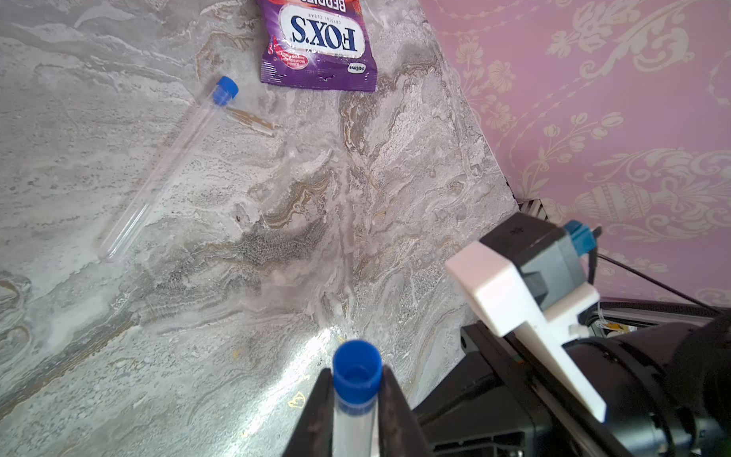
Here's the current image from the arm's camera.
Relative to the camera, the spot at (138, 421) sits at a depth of 184 millimeters.
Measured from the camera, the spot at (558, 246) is 113 millimeters away.
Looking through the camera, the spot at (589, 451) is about 119 millimeters away.
